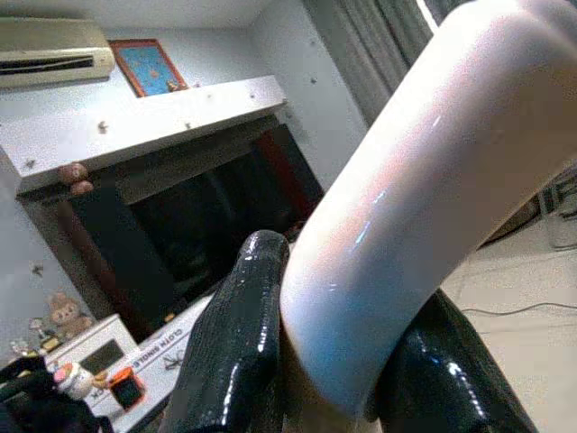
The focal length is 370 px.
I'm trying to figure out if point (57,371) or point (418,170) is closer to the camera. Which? Point (418,170).
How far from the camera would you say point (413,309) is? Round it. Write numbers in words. Six centimetres.
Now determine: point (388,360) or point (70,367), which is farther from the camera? Point (70,367).
